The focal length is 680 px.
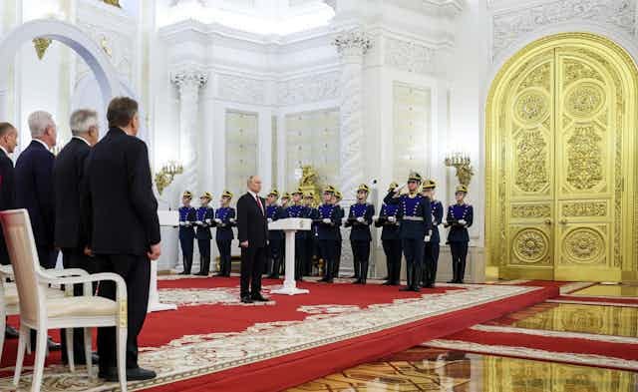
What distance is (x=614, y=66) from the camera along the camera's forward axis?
1232 cm

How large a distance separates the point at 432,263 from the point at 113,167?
7488 mm

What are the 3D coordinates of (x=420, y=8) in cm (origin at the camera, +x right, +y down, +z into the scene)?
(198, -368, 1341)

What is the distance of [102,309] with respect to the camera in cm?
360

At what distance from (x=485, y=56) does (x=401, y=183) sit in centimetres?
316

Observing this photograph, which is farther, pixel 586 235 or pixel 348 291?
pixel 586 235

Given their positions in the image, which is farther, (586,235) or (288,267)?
(586,235)

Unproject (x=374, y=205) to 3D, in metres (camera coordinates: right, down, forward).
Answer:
(0.99, 0.18, 12.25)

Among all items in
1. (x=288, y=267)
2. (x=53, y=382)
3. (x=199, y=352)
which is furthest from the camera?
(x=288, y=267)

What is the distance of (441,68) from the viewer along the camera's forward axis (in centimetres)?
1371

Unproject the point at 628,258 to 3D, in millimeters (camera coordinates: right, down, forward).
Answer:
(5434, 1103, 12008)

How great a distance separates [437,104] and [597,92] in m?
2.96

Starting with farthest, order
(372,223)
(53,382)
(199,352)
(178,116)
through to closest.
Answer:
(178,116)
(372,223)
(199,352)
(53,382)

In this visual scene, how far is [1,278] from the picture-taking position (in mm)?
4180

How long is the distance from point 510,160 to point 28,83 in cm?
902

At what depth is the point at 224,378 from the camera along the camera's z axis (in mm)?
3979

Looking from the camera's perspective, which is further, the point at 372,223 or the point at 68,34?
the point at 372,223

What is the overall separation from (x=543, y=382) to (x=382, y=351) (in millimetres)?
1367

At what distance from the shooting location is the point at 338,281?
11.6 meters

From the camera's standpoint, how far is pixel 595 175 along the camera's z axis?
492 inches

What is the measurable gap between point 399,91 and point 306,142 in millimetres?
2920

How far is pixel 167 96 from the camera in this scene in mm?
14742

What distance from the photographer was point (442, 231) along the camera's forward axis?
1336 cm
